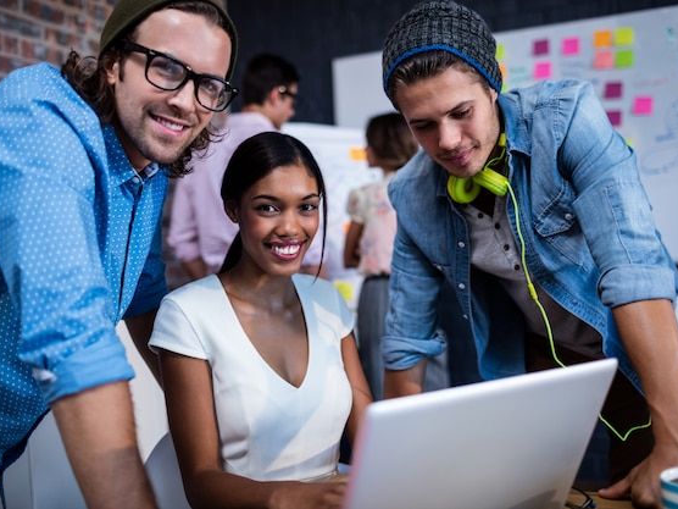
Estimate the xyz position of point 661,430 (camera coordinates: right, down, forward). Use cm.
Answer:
(50, 27, 107)

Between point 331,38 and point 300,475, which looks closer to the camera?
point 300,475

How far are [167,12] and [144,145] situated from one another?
0.22 metres

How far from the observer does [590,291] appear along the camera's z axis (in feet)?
4.57

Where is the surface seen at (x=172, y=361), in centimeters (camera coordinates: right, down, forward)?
(-33, 22, 141)

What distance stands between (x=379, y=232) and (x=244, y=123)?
800 millimetres

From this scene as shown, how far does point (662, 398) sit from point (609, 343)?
0.28 metres

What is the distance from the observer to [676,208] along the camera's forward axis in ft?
10.7

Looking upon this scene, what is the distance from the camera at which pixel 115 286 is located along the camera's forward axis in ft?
4.04

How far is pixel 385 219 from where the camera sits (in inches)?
128

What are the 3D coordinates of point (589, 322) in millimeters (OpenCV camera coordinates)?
(490, 133, 1357)

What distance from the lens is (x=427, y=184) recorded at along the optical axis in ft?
5.05

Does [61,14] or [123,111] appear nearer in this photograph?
[123,111]

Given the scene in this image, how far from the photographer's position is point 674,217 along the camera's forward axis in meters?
3.27

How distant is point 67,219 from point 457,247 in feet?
2.85

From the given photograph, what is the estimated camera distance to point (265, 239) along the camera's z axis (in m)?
1.59

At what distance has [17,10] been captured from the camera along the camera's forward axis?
109 inches

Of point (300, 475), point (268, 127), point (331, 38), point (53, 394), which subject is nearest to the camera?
point (53, 394)

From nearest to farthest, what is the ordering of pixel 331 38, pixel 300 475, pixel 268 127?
pixel 300 475
pixel 268 127
pixel 331 38

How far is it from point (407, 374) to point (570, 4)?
270cm

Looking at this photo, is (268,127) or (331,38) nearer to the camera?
(268,127)

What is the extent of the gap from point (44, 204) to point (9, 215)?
0.05 meters

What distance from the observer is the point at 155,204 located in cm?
142
